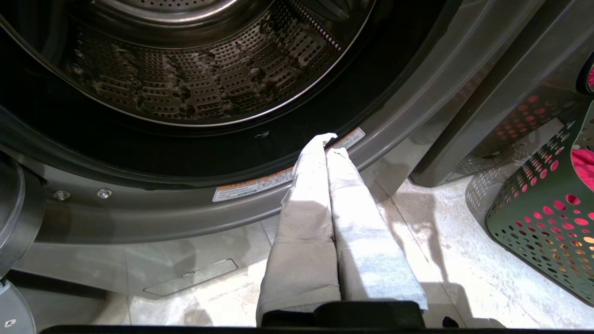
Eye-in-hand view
What distance is the spot at 176,174 from the camera at? [cm] Reply in plain English. The image puts the spot at 176,174 at a depth of 34.2 centimetres.
Say whether the spot at 577,60 sits closer to the lens than the spot at 229,14 does. (yes/no) Yes
Which one is closer up, the spot at 267,170 or the spot at 332,19? Reply in plain English. Of the spot at 267,170 and the spot at 332,19, the lower depth value goes to the spot at 267,170.
If you stretched a string from the spot at 470,213 straight to the spot at 229,14, how long would it be? [cm] Reply in plain English. The direct distance between the spot at 470,213 and the spot at 229,14 works out to 76.0 centimetres.
What distance is there between the spot at 246,139 and the spot at 176,174? [cm] Reply in plain English. The segment joining the spot at 246,139 and the spot at 176,174 has a length of 11.3 centimetres.
Does the camera see the spot at 470,213 at a greater distance than the spot at 246,139? (yes/no) Yes
